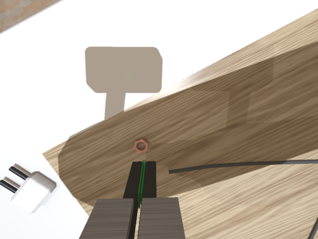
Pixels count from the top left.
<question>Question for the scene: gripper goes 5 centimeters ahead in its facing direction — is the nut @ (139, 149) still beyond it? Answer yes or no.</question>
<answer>No</answer>
